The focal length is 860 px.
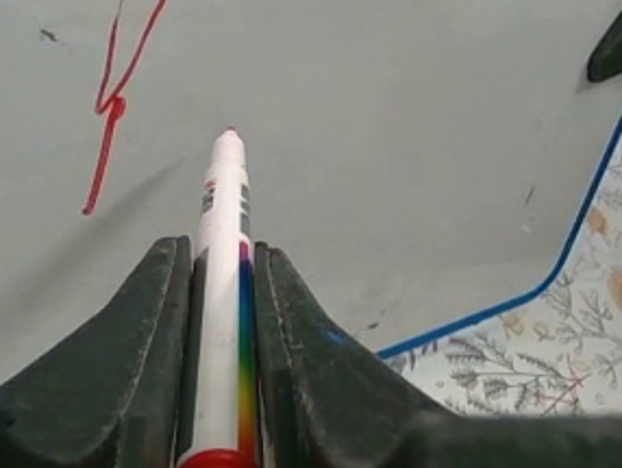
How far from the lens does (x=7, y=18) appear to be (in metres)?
0.174

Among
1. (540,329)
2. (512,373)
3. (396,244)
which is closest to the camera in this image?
(396,244)

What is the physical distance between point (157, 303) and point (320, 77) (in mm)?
149

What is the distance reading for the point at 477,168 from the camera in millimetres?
327

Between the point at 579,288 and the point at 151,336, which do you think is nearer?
the point at 151,336

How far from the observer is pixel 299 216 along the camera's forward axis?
10.82 inches

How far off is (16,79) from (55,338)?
81 millimetres

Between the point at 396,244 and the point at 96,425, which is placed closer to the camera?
the point at 96,425

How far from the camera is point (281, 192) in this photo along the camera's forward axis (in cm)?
26.3

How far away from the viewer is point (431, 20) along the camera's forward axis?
0.867 feet

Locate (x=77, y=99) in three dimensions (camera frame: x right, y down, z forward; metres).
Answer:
(-0.055, -0.032, 0.197)

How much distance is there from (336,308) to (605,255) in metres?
0.250

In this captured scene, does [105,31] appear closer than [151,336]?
No

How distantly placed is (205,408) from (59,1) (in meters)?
0.114

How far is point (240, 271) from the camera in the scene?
0.137 metres

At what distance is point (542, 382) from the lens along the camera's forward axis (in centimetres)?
41.9

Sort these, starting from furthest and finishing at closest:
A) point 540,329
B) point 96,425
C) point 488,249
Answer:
point 540,329, point 488,249, point 96,425

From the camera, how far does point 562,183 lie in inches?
14.81

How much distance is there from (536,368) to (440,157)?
0.515 feet

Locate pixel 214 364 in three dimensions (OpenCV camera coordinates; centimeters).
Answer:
(-1.3, 1.7, 11.1)

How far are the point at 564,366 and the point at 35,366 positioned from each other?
1.247 ft

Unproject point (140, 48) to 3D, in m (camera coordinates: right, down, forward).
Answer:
(-0.041, -0.045, 0.200)

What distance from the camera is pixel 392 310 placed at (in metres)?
0.345
